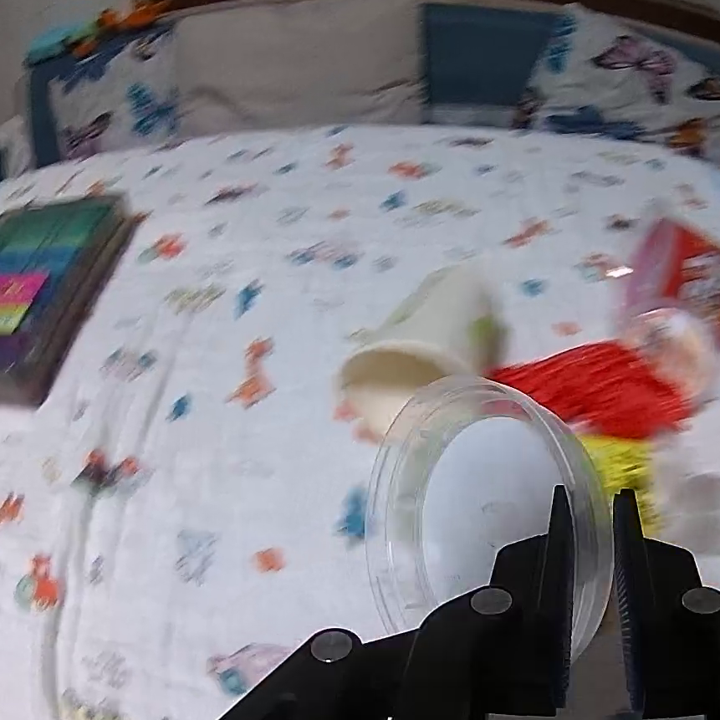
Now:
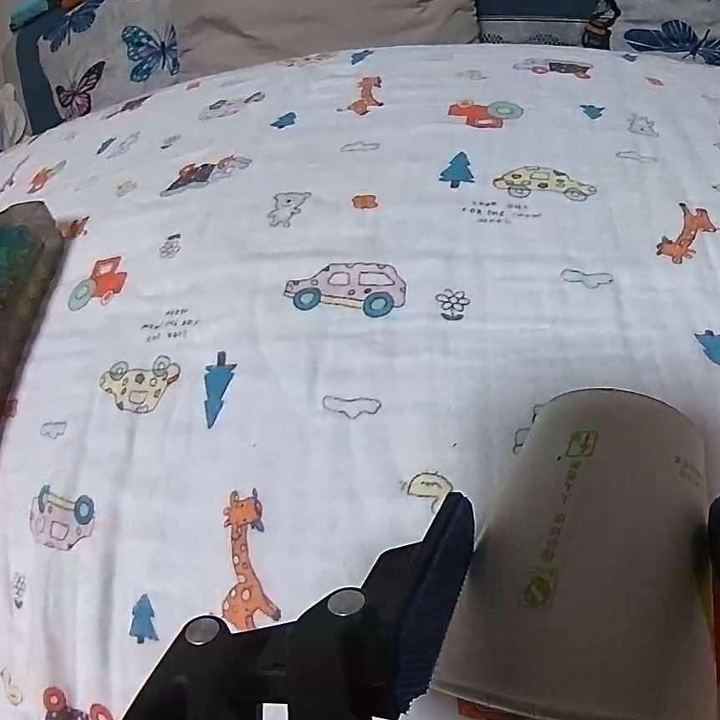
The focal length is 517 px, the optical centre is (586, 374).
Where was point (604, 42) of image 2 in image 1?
[526, 125]
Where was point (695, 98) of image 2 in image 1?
[561, 160]
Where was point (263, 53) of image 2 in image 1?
[249, 124]
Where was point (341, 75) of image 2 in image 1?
[324, 142]
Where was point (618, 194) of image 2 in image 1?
[490, 215]
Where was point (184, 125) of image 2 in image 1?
[215, 164]
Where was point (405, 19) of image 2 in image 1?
[366, 104]
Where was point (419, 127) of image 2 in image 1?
[373, 177]
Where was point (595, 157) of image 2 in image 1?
[480, 196]
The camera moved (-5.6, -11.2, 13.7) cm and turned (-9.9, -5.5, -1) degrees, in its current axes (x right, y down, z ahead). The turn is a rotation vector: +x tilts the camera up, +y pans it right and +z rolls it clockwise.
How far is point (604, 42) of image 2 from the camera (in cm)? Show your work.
Same point in image 1: (526, 125)
Lens distortion: too large to triangulate
Depth: about 85.1 cm
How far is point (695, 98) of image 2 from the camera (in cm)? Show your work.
Same point in image 1: (561, 160)
Lens distortion: too large to triangulate
Depth: about 34.0 cm
